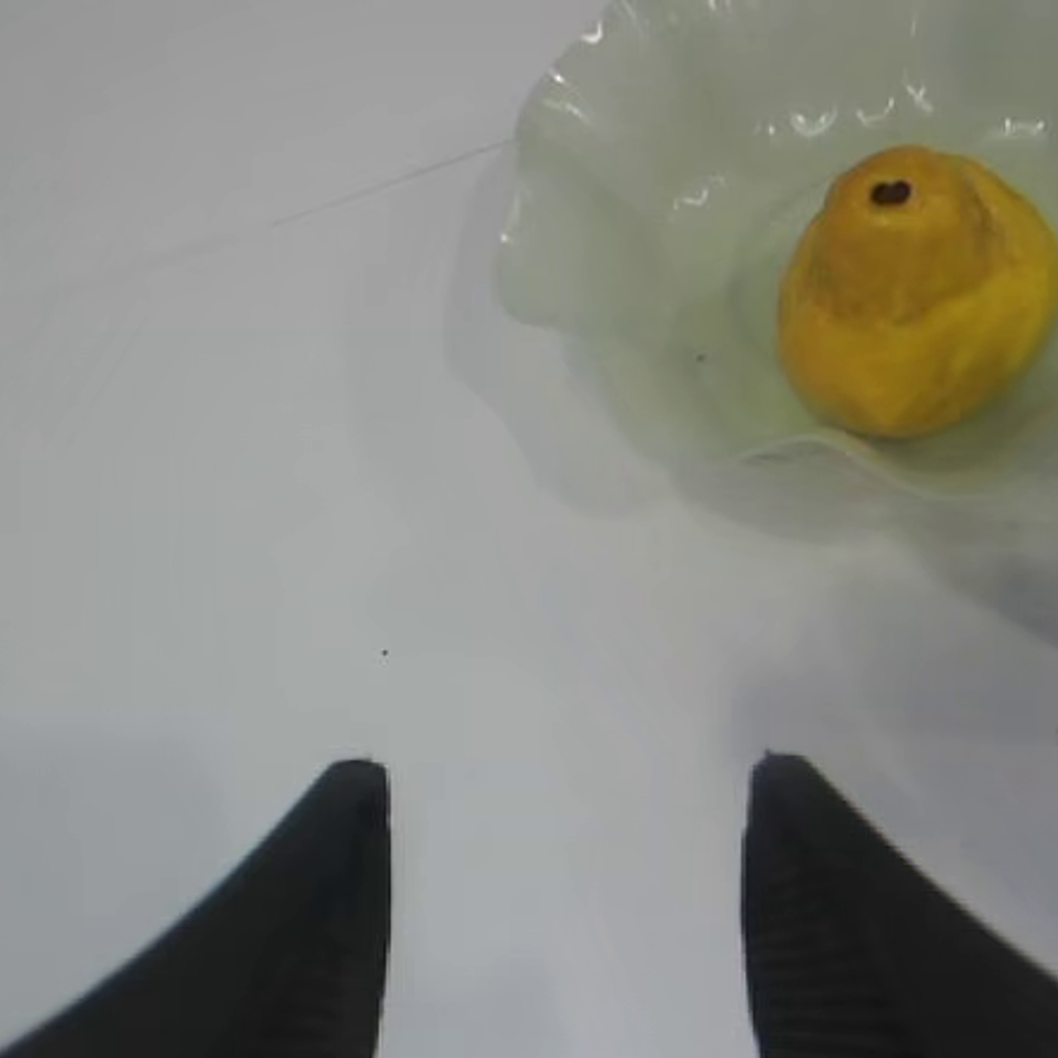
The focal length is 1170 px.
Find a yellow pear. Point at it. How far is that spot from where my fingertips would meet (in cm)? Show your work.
Where the fingertips would meet: pixel (564, 842), depth ≈ 12.0 cm
Yellow pear: pixel (925, 279), depth ≈ 28.0 cm
Forward = object depth - fingertip depth = 28.0 - 12.0 = 16.0 cm
Right of the fingertips ≈ 8.9 cm
Down from the fingertips ≈ -9.2 cm
Distance = sqrt(forward^2 + right^2 + down^2) = sqrt(16.0^2 + 8.9^2 + (-9.2)^2) = 20.5 cm
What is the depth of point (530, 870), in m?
0.299
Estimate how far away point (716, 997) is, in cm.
27.4
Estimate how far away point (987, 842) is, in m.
0.278
